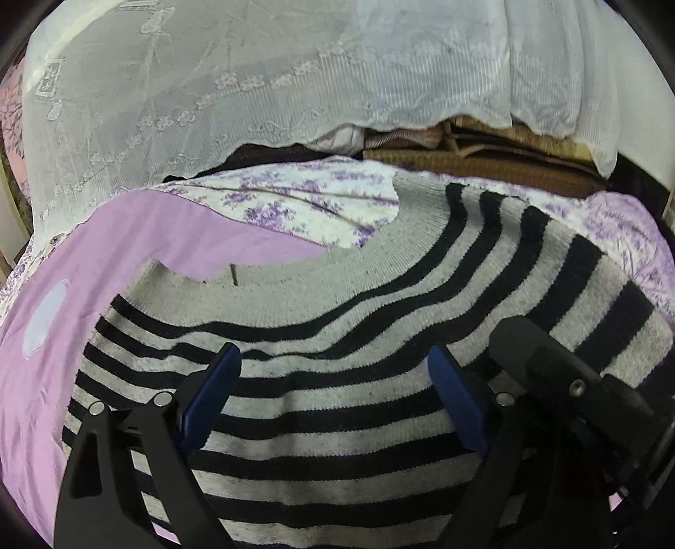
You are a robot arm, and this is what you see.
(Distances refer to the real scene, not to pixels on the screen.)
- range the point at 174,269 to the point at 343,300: 217 millimeters
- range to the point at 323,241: 301 millimeters
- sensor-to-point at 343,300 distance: 208 millimeters
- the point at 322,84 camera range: 391 millimeters
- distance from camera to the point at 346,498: 95 millimeters
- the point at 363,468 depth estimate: 108 millimeters
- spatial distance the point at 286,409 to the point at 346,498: 65 millimeters
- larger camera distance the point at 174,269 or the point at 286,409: the point at 174,269
